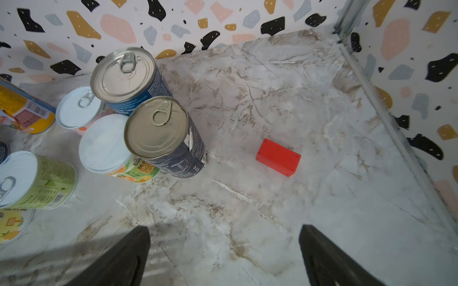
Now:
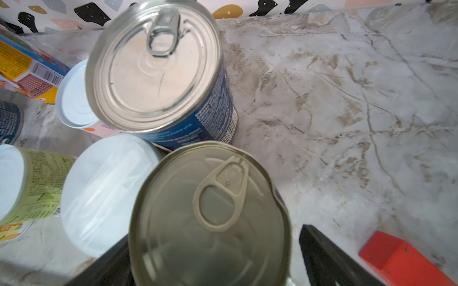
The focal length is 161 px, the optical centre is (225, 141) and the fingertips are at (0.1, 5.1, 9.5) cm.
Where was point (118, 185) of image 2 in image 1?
[113, 135]
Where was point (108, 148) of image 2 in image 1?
[103, 122]
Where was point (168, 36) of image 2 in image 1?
[130, 64]
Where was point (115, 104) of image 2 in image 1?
[108, 94]
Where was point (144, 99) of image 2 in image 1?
[122, 89]
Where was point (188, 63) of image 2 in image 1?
[141, 72]
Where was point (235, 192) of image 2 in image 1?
[167, 110]
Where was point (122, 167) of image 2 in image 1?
[113, 128]
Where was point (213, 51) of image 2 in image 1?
[152, 65]
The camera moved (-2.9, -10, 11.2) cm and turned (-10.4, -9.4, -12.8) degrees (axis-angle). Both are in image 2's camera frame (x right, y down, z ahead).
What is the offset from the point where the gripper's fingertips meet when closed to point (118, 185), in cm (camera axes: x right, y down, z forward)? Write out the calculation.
In image 1: (113, 135)
Lens distortion: small
Corrected for the turn = (113, 135) rotated by (10.4, 9.4, 12.8) degrees = (152, 87)
Shift in y = 87 - 185 = -98 px
Pixels from centre = 87 - 141 = -54 px
Depth = (focal length × move down - pixels from centre × move ahead) / shift = (161 × (-10) - (-54) × 11.2) / (-98) = (-1610 - (-604.8)) / (-98) = -1005.2 / (-98) = 10.3 cm
Right of the camera ≈ -6.9 cm
Down from the camera ≈ 2.6 cm
Offset = (right, down, depth) - fingertips = (-6.9, 2.6, 10.3) - (0.1, 5.1, 9.5) = (-7.0, -2.5, 0.8) cm
Between the fingers? no
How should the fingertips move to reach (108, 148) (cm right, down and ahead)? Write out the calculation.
In image 1: (103, 122)
Lens distortion: small
Corrected for the turn = (103, 122) rotated by (10.4, 9.4, 12.8) degrees = (145, 72)
Shift in y = 72 - 148 = -76 px
Pixels from centre = 72 - 141 = -69 px
Depth = (focal length × move down - pixels from centre × move ahead) / shift = (161 × (-10) - (-69) × 11.2) / (-76) = (-1610 - (-772.8)) / (-76) = -837.2 / (-76) = 11.0 cm
Right of the camera = (x - centre x) × depth / focal length = (108 - 225) × 11.0 / 161 = -8.0 cm
Down from the camera = (y - centre y) × depth / focal length = (148 - 141) × 11.0 / 161 = 0.5 cm
Offset = (right, down, depth) - fingertips = (-8.0, 0.5, 11.0) - (0.1, 5.1, 9.5) = (-8.1, -4.6, 1.5) cm
Between the fingers? no
